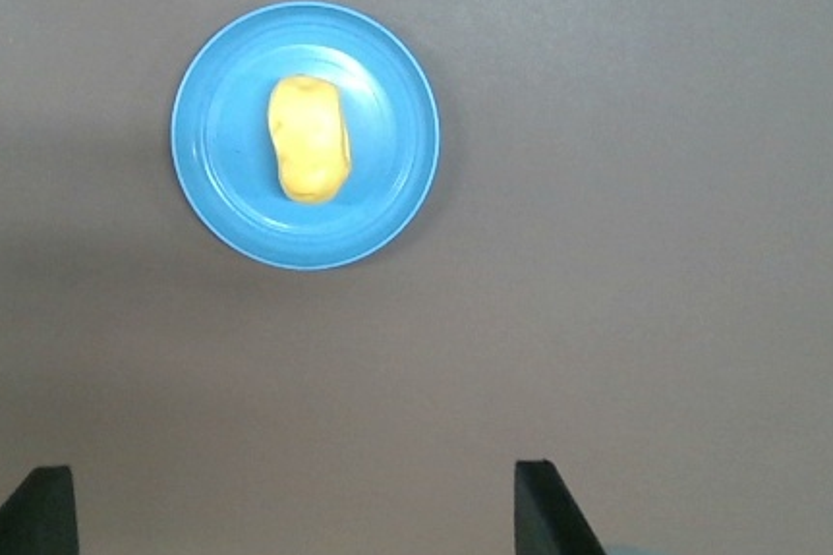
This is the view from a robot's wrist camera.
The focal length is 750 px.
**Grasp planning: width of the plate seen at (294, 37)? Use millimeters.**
196 mm.

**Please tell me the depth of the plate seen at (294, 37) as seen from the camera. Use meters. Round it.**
0.54 m.

